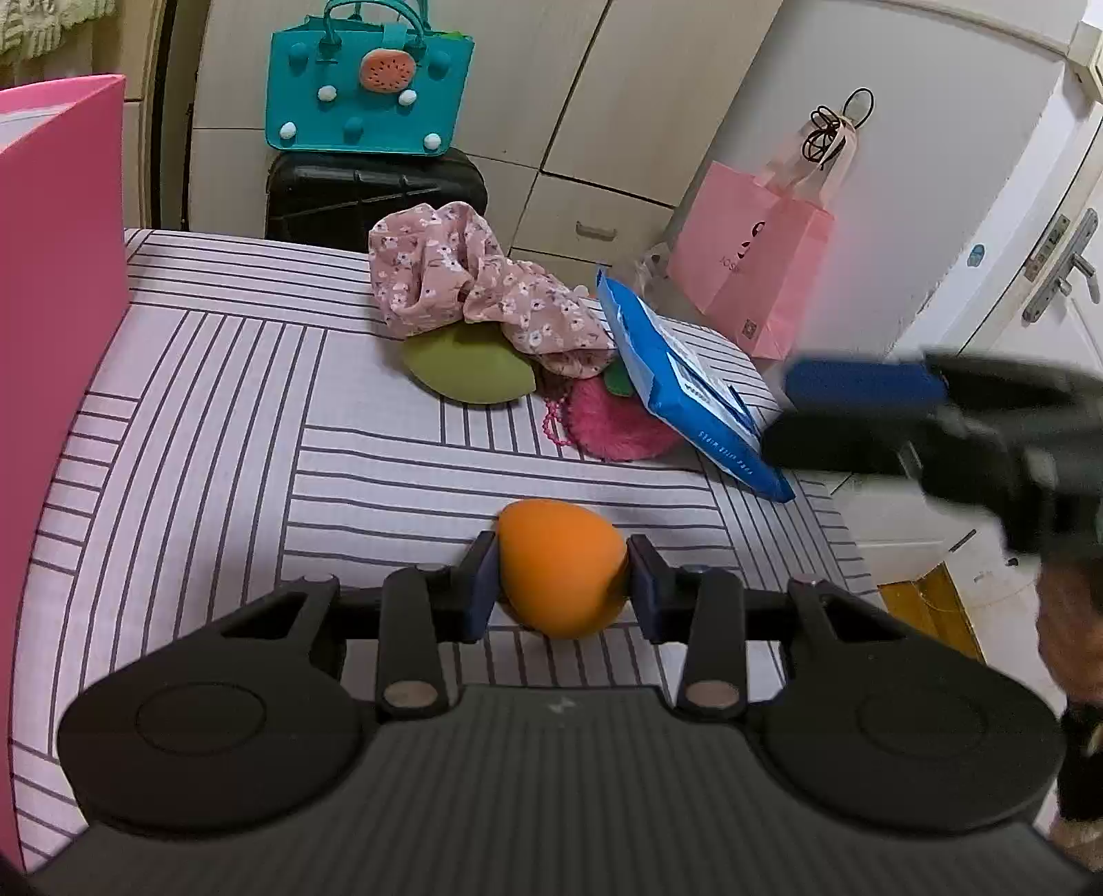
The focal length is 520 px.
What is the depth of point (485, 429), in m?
0.21
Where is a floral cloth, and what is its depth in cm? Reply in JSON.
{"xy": [476, 287], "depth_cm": 17.1}
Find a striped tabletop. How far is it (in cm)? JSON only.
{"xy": [207, 442], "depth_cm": 15.6}
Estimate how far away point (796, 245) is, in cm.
68.3
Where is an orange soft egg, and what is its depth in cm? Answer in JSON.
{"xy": [562, 576], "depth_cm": 13.4}
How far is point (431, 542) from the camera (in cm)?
16.7
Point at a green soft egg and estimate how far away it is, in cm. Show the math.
Position in the image: (469, 369)
Opposite edges: (420, 381), (515, 351)
Span in the image = sqrt((515 - 420)**2 + (381 - 351)**2) = 100 px
Real span ~ 4.1 cm
Depth = focal length * real span / span in the image = 520 * 4.1 / 100 = 21.3 cm
